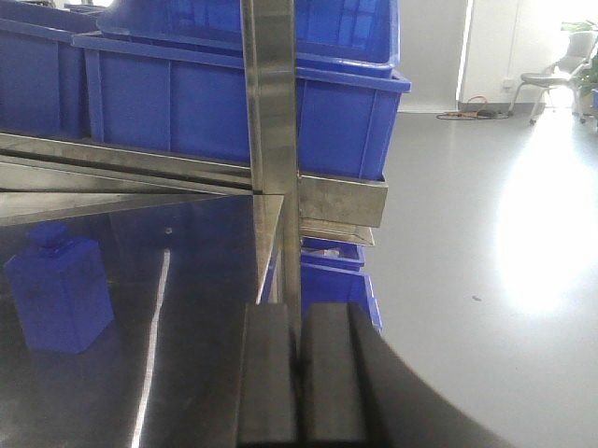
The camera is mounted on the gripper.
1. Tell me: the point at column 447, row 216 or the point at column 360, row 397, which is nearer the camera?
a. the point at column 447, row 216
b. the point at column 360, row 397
b.
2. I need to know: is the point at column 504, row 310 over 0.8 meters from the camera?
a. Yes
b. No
a.
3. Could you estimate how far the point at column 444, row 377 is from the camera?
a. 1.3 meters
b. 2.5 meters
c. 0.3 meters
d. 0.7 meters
a.
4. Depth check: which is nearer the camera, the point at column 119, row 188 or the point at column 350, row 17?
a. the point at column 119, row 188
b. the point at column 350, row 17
a.
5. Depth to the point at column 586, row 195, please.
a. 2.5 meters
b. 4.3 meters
a.
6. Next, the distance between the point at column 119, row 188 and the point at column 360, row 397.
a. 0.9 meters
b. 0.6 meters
b.
